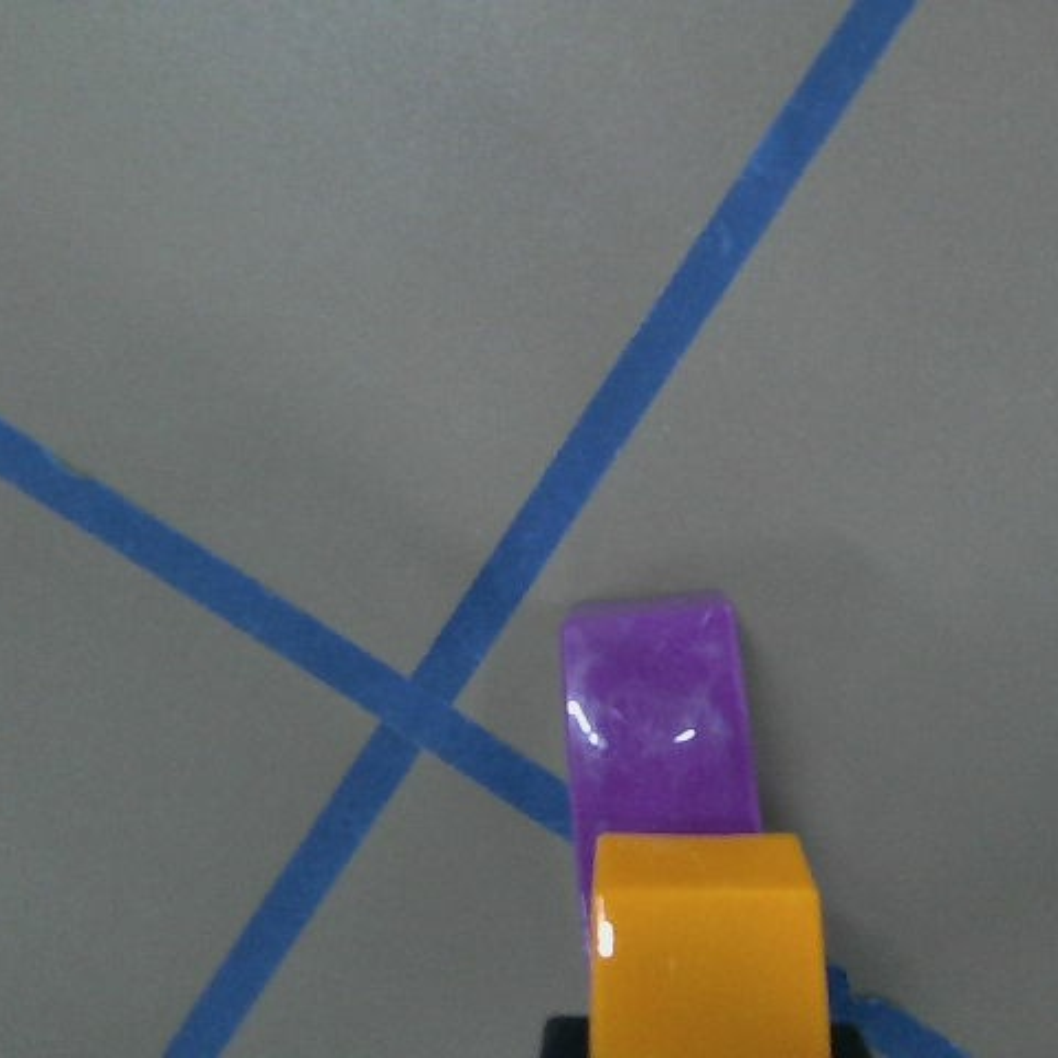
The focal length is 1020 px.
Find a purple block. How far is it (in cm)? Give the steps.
Pixel: (653, 673)
Edges: (569, 761), (749, 745)
Size in the image = √((749 − 569)² + (761 − 745)²) = 181 px
True size ≈ 3.1 cm
Distance = focal length × true size ÷ size in the image = 1020 × 3.1 ÷ 181 = 17.5 cm
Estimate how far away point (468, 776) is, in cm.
20.0
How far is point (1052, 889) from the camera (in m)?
0.20
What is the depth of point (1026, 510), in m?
0.19
